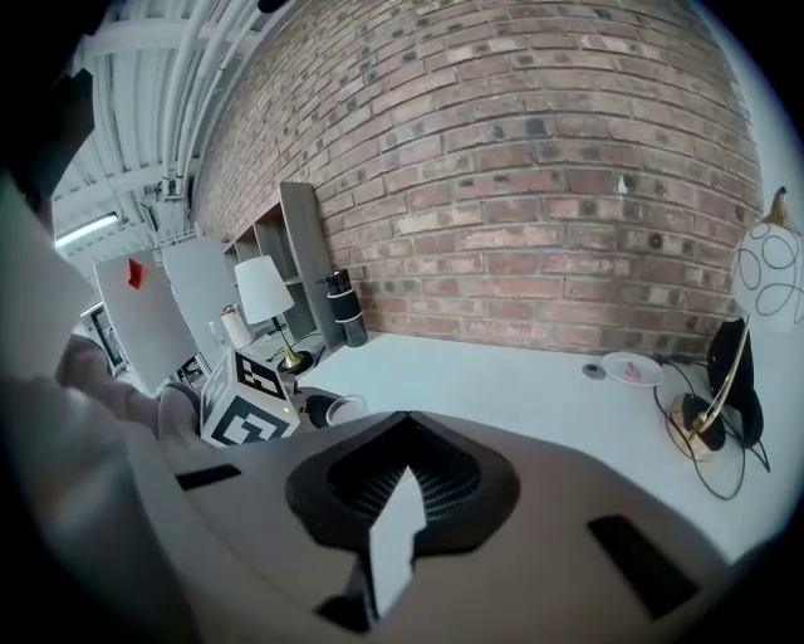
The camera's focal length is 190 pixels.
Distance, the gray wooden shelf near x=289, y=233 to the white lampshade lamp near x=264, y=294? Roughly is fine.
About 21 cm.

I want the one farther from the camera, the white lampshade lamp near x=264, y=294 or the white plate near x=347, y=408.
The white lampshade lamp.

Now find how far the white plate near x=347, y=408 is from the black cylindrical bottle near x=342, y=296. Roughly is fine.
About 38 cm.

